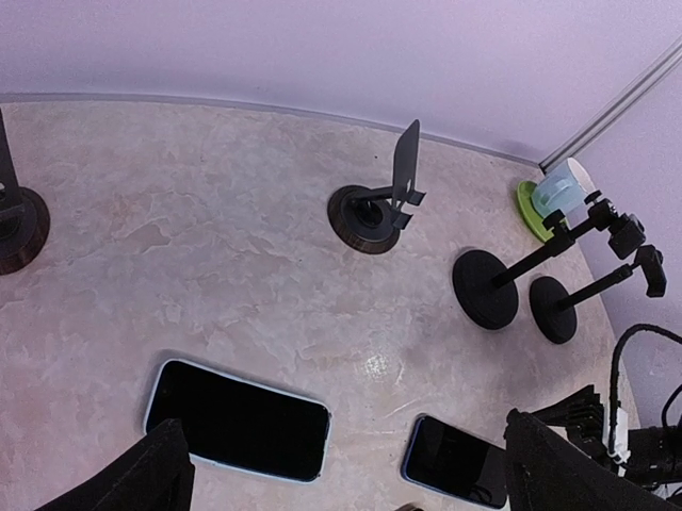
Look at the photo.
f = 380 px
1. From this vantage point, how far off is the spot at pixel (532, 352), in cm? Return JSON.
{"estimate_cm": 47.1}
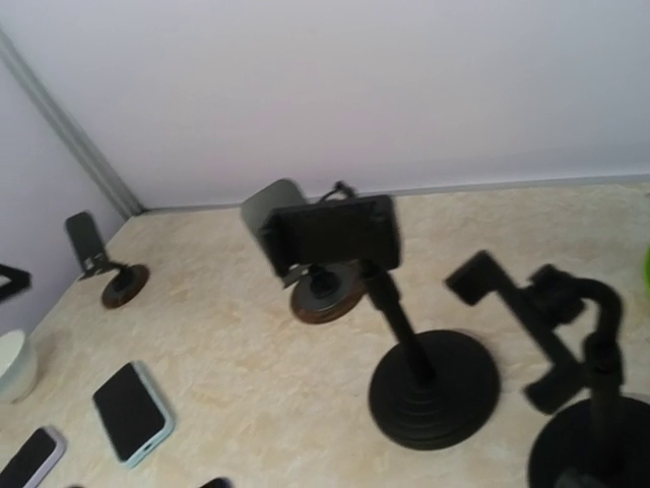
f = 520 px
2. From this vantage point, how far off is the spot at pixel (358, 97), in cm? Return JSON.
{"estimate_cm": 62.4}
